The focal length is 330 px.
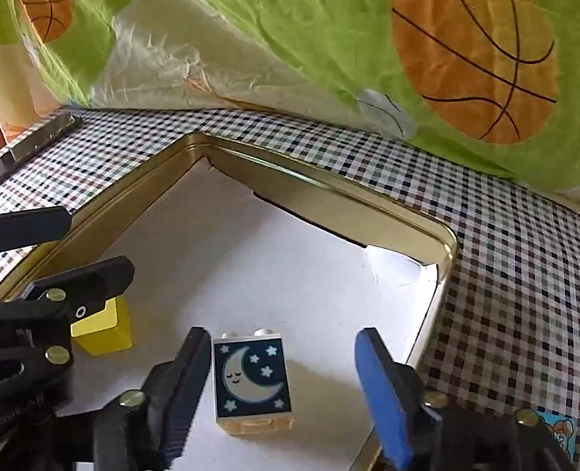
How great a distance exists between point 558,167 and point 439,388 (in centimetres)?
23.8

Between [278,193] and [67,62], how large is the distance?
359 millimetres

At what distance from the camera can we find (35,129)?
0.380 metres

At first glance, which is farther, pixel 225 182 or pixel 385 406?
pixel 225 182

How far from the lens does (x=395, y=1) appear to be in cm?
19.6

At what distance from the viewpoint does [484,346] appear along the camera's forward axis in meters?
0.170

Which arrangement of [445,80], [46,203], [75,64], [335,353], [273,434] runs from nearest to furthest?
[273,434] < [335,353] < [445,80] < [46,203] < [75,64]

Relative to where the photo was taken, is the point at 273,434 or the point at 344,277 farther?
the point at 344,277

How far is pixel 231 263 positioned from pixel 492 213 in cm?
22.6

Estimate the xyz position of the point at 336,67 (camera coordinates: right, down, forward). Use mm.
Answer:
(42, -149, 264)

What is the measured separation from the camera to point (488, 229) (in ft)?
0.786

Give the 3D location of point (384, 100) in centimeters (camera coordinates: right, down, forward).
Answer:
(8.5, -12.1, 27.0)

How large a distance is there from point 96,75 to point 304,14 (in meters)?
0.276

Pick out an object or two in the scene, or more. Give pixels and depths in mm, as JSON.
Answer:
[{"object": "yellow block", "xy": [106, 330], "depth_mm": 141}]

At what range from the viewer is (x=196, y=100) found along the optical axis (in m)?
0.354

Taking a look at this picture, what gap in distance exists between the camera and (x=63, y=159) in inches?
12.01

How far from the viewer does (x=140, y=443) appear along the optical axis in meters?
0.059

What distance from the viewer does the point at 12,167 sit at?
29.6cm
